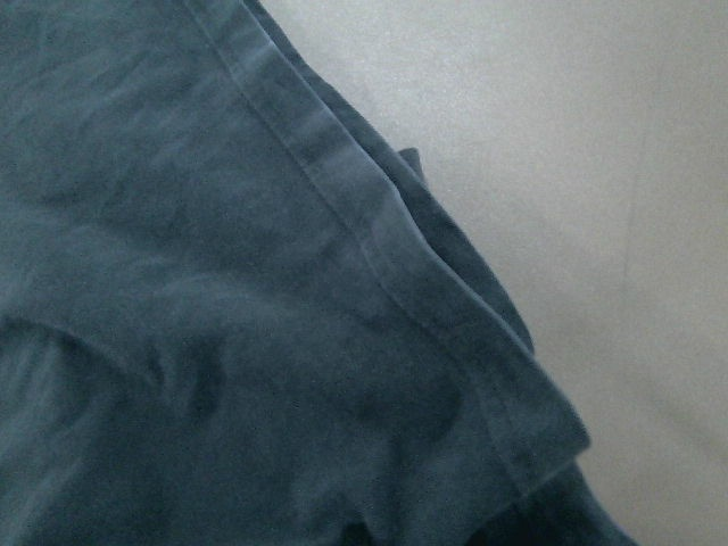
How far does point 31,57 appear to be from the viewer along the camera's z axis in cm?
25.6

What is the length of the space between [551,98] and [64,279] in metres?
0.20

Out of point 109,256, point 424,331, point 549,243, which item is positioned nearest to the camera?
point 424,331

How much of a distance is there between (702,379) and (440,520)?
0.09 meters

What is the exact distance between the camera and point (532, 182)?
18.5 centimetres

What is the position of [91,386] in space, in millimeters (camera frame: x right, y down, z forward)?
(-96, 40, 184)

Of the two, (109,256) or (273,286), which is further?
(109,256)

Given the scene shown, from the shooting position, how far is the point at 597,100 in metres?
0.19

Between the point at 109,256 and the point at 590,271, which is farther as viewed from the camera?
the point at 109,256

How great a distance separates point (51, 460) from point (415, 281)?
0.14m

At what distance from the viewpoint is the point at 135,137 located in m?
0.22

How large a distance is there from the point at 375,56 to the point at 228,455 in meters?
0.16

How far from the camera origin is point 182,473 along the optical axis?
0.17 meters

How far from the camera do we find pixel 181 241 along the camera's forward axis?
0.642 ft

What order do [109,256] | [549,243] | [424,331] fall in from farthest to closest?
[109,256], [549,243], [424,331]

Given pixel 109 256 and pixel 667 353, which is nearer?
pixel 667 353

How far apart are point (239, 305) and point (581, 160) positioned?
0.13 m

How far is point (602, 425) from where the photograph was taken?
157 mm

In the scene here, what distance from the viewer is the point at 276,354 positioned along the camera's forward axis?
6.49 inches

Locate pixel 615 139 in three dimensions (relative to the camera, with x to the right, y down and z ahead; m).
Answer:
(0.087, -0.046, 0.183)

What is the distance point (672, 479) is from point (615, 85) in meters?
0.13

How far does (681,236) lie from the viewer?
16.8cm

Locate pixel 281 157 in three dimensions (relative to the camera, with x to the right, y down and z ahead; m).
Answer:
(-0.032, -0.043, 0.200)
